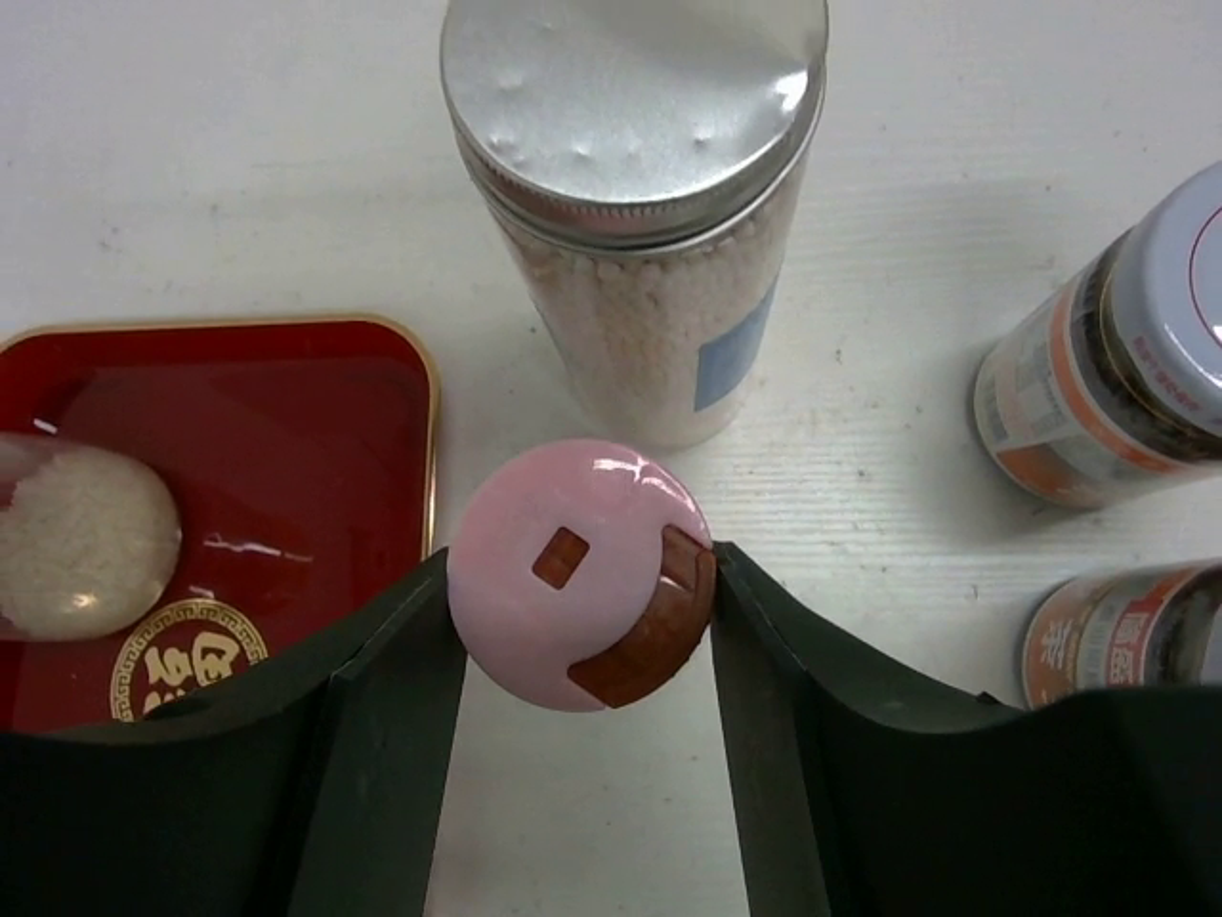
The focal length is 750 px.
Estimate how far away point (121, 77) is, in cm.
29.9
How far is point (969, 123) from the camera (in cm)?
26.2
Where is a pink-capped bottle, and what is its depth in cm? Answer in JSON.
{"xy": [554, 640], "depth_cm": 12.0}
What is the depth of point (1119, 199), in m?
0.25
